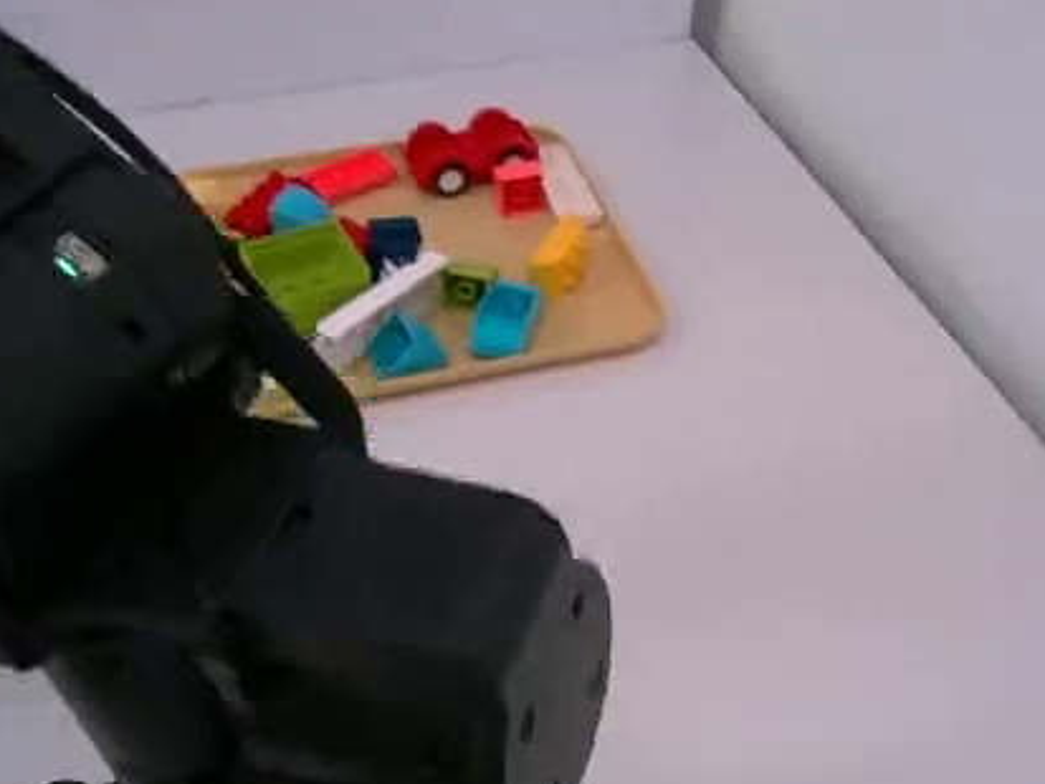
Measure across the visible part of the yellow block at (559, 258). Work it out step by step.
Actual span ≈ 5.1 cm
Edge pixels: (559, 218), (559, 292)
Span in pixels = 292 - 218 = 74 px
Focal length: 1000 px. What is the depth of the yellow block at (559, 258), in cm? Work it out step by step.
Distance from the camera = focal length × actual span / span in pixels = 1000 × 5.1 / 74 = 68.9 cm
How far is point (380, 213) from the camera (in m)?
0.714
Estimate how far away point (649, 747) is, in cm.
44.8
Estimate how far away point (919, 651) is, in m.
0.486
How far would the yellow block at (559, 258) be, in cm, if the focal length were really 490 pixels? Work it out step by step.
Distance from the camera = focal length × actual span / span in pixels = 490 × 5.1 / 74 = 33.8 cm
